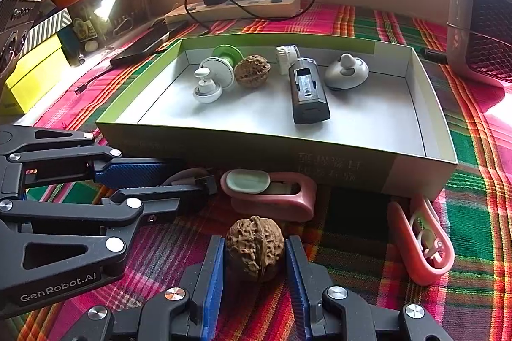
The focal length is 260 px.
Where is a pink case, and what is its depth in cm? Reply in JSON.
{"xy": [271, 189], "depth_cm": 13.1}
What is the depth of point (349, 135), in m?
0.173
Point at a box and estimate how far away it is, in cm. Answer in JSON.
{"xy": [254, 149], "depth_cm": 14.2}
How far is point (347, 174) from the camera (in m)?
0.135
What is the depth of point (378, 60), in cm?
20.7
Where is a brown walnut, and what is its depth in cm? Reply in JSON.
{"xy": [254, 255], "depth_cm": 10.8}
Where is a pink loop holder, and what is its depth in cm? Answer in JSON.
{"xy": [423, 242], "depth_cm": 10.7}
